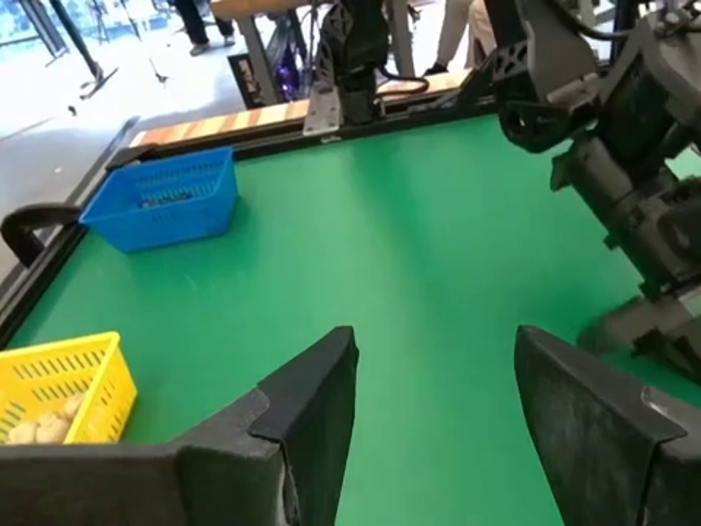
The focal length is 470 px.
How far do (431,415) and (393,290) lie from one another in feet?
0.426

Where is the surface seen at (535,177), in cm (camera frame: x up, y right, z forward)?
(9.3, 20.2, 50.1)

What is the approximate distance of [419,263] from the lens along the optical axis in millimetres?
441

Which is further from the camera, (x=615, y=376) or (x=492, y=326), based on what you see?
(x=492, y=326)

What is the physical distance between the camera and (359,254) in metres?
0.470

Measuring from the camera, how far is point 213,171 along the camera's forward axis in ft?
1.974

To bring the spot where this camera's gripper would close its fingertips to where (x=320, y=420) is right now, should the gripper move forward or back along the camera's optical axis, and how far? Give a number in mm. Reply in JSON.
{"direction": "back", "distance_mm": 32}

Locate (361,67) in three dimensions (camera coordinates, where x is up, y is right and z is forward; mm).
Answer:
(248, 15, 605)

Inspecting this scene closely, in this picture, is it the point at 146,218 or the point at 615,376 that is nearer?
the point at 615,376

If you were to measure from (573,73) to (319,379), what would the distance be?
33.5cm

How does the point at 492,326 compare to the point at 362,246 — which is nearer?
the point at 492,326

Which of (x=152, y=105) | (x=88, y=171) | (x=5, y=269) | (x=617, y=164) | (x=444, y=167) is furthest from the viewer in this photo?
(x=152, y=105)

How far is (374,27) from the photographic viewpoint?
56.2cm

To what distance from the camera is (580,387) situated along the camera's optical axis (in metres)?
0.072

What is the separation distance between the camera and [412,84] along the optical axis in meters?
0.708

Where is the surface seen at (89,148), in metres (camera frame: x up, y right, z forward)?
(0.691, -1.564, 2.988)

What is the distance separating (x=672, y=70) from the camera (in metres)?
0.245

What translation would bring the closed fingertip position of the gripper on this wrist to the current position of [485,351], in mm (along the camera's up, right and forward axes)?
(-47, 83, 241)

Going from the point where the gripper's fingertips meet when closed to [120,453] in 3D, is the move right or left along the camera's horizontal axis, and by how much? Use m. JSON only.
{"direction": "left", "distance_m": 0.037}

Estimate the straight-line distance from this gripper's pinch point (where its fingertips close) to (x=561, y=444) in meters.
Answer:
0.035

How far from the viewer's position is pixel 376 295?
422 mm

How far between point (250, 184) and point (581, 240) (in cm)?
40.6

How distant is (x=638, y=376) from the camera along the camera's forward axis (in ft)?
0.997

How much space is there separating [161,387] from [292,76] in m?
2.320

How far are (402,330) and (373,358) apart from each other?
0.034 metres

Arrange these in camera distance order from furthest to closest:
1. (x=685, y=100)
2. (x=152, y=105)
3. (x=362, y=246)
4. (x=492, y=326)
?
(x=152, y=105)
(x=362, y=246)
(x=492, y=326)
(x=685, y=100)

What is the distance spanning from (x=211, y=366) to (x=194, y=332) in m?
0.049
